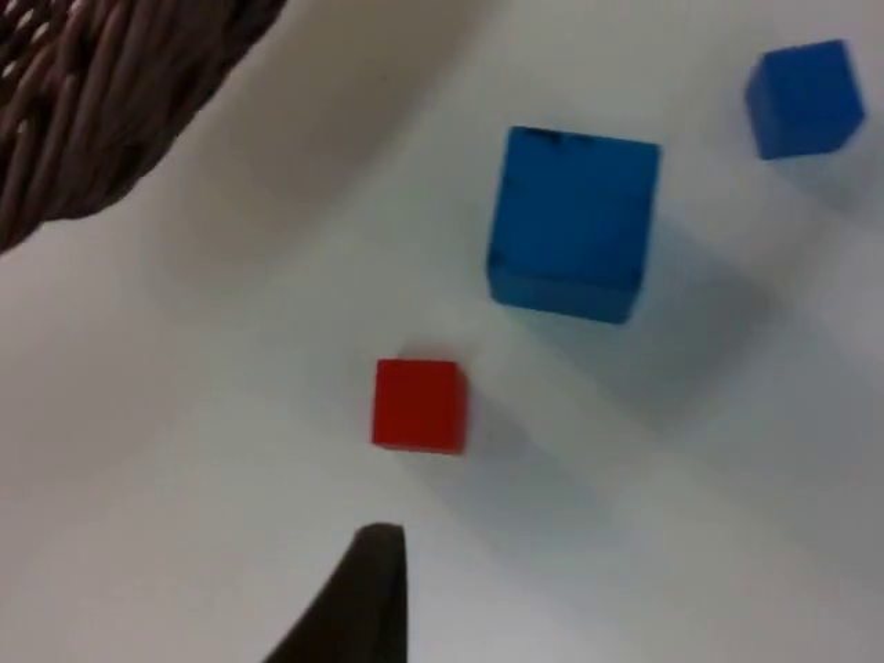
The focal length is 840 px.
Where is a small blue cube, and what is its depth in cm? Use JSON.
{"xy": [805, 98], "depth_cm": 29.3}
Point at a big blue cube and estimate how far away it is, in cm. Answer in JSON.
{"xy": [573, 221], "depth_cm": 27.1}
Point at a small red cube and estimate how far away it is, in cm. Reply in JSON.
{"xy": [419, 404], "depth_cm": 28.4}
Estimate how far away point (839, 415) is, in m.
0.30
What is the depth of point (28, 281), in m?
0.34
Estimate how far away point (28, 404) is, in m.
0.33
